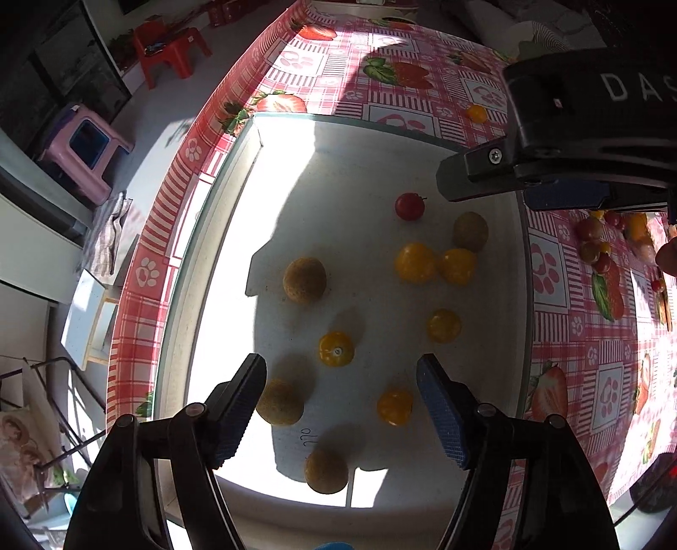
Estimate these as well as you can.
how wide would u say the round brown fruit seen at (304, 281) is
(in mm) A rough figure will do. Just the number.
24

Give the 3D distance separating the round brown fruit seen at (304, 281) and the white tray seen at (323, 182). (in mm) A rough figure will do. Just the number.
83

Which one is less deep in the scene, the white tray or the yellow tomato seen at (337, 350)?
yellow tomato

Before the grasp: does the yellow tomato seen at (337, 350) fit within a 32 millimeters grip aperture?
Yep.

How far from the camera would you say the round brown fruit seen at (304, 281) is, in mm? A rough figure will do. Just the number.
138

